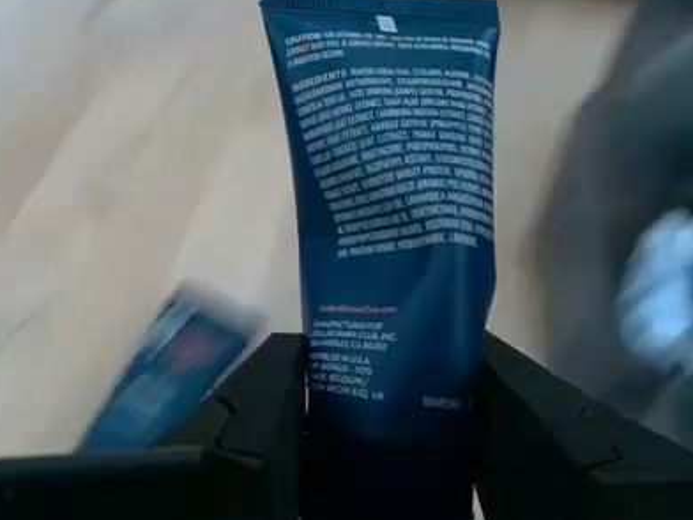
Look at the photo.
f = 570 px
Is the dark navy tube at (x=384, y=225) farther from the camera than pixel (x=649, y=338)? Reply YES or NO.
NO.
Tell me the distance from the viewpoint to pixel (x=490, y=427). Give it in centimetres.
Approximately 8.4 cm.
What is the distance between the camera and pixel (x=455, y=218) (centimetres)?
Approximately 8.4 cm.
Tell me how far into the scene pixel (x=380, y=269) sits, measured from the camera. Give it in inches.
Approximately 3.4 in.
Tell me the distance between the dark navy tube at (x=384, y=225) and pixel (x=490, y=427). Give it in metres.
Approximately 0.033 m.
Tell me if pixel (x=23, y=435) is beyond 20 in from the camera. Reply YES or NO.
NO.
